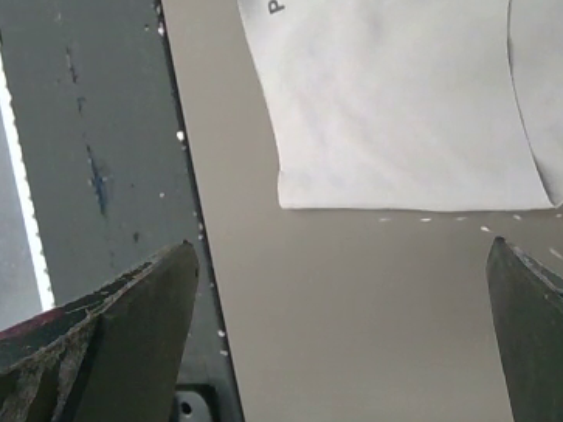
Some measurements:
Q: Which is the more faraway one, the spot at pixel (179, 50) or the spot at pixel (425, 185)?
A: The spot at pixel (179, 50).
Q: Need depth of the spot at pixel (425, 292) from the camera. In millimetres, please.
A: 257 mm.
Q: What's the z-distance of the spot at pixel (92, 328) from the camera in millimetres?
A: 97 mm.
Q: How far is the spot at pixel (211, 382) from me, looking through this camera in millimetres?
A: 329 mm.
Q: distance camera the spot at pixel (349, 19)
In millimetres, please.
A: 254 mm.
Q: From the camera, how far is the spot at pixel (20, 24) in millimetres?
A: 350 mm.
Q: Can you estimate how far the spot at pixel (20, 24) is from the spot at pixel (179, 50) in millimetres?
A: 107 mm.
